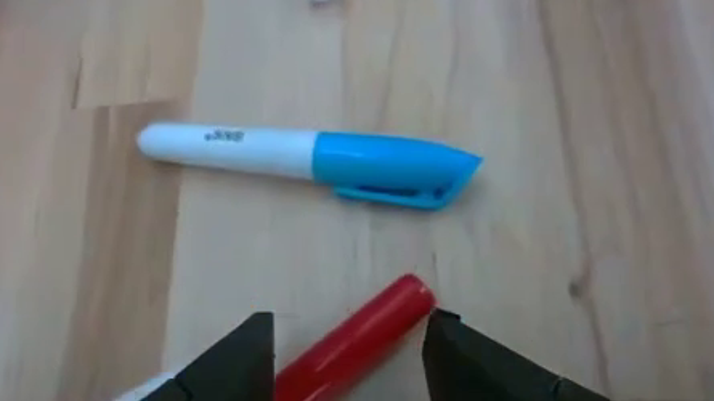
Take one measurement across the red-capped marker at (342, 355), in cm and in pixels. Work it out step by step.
Actual span ≈ 1.2 cm
Endpoints: (326, 334), (359, 377)
Apparent span = √((359 − 326)² + (377 − 334)²) = 54 px
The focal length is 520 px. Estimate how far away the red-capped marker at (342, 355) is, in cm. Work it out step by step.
Distance from the camera = focal length × actual span / apparent span = 520 × 1.2 / 54 = 11.6 cm
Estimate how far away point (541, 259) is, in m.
0.117
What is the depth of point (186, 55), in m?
0.157
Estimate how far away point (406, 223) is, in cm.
12.6
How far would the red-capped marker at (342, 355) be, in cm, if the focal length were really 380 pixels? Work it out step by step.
Distance from the camera = focal length × actual span / apparent span = 380 × 1.2 / 54 = 8.4 cm
